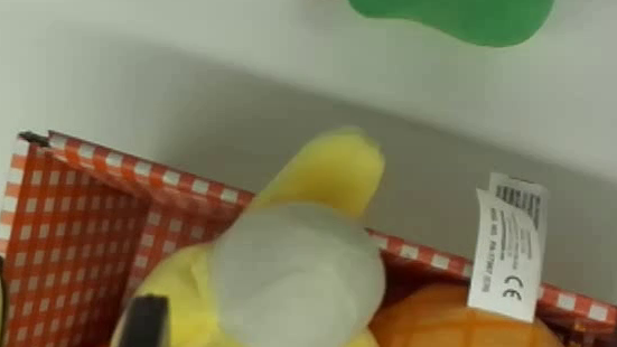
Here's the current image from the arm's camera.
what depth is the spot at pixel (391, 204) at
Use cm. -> From the viewpoint of this photo, the spot at pixel (391, 204) is 37.3 centimetres away.
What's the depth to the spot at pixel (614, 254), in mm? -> Relative to the camera, the spot at pixel (614, 254) sits at a depth of 369 millimetres.
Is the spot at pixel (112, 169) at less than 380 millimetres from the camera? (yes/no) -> Yes.
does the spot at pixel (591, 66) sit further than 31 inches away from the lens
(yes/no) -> No.
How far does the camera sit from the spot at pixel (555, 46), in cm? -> Looking through the camera, the spot at pixel (555, 46) is about 36.1 centimetres away.
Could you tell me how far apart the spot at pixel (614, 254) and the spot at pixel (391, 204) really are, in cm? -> The actual distance between the spot at pixel (614, 254) and the spot at pixel (391, 204) is close to 9.7 centimetres.
